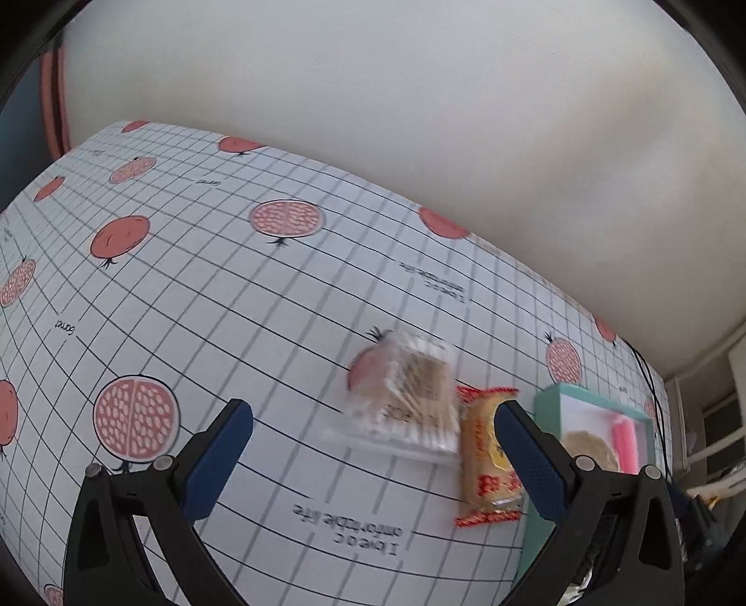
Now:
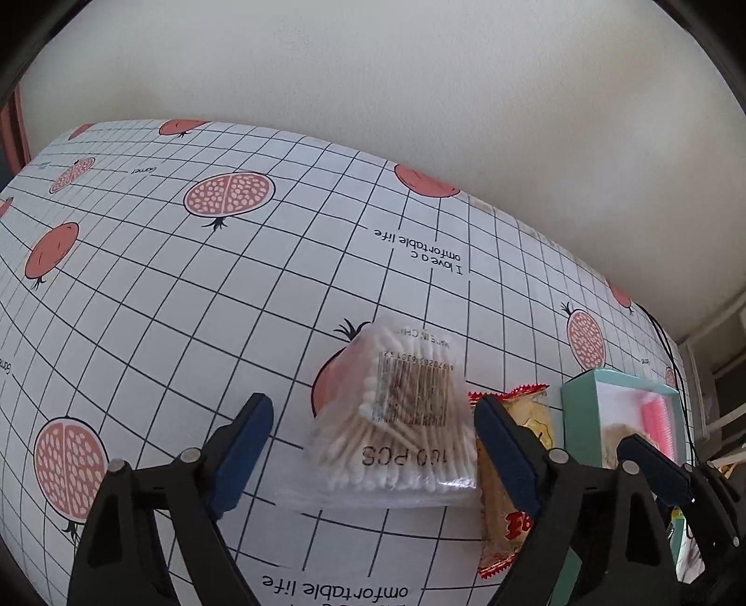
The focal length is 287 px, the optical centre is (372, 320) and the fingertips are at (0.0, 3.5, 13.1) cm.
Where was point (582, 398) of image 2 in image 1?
[550, 407]
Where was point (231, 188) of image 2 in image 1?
[289, 214]
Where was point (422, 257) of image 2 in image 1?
[434, 286]
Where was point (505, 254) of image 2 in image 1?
[501, 289]
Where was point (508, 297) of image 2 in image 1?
[499, 323]
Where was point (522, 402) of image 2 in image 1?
[496, 398]
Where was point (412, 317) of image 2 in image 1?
[422, 330]
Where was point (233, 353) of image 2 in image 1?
[293, 340]
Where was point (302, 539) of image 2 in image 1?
[329, 478]
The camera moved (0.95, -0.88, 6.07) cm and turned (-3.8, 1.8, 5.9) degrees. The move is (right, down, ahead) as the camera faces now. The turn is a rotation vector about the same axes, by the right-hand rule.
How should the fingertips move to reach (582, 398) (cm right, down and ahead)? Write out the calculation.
Match in image 1: (550, 407)
Lens distortion: too large to triangulate
Estimated depth ≈ 14.4 cm
Right of the camera ≈ 13.7 cm
Down from the camera ≈ 5.1 cm
From the fingertips = (right, down, depth) - fingertips = (13.7, 5.1, 14.4) - (0.0, 3.5, 13.1) = (13.7, 1.6, 1.3) cm
Is that point where the fingertips would close? no
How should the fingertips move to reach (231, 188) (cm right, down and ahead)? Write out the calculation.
Match in image 1: (289, 214)
Lens distortion: too large to triangulate
Estimated depth ≈ 18.3 cm
Right of the camera ≈ -10.7 cm
Down from the camera ≈ -10.1 cm
From the fingertips = (right, down, depth) - fingertips = (-10.7, -10.1, 18.3) - (0.0, 3.5, 13.1) = (-10.7, -13.6, 5.2) cm
Is that point where the fingertips would close? no
